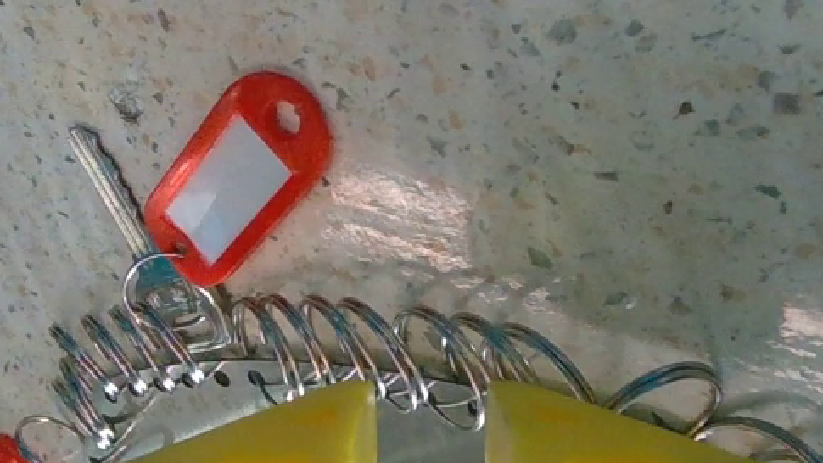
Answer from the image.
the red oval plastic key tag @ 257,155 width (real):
22 mm
